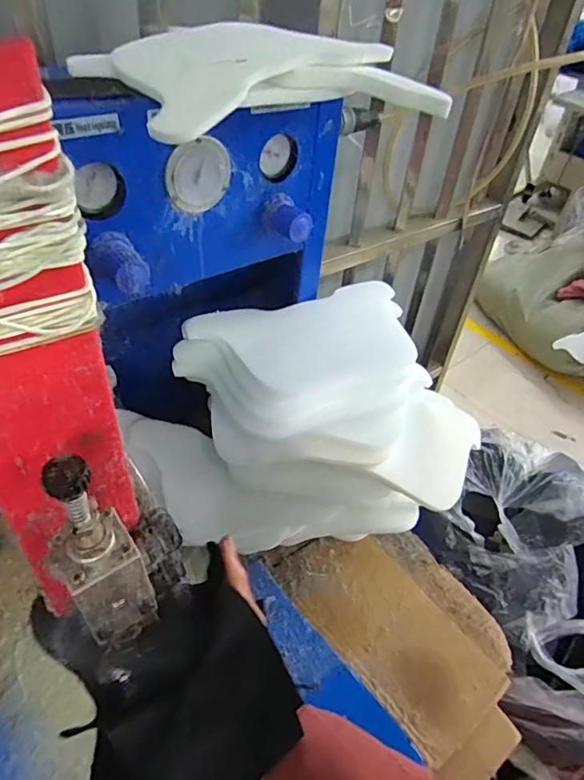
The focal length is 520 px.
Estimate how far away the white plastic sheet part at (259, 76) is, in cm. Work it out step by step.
Edge pixels: (67, 59), (450, 105)
True span ≈ 29.1 cm
Span in pixels = sqrt((450 - 67)^2 + (105 - 59)^2) = 386 px
Depth = focal length * true span / span in pixels = 520 * 29.1 / 386 = 39.2 cm
